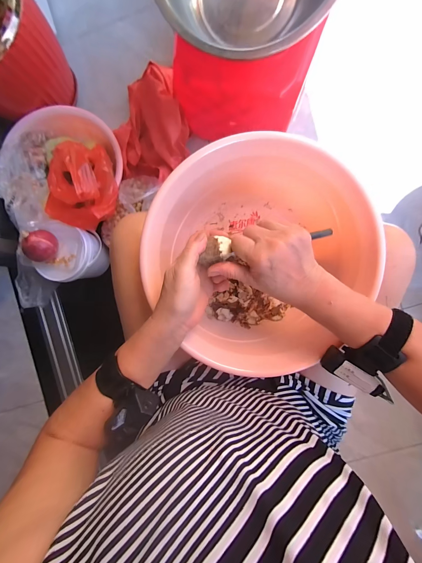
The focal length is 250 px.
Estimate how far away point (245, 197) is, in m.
0.315
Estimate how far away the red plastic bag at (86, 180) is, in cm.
62.3
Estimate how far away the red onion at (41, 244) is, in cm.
63.8
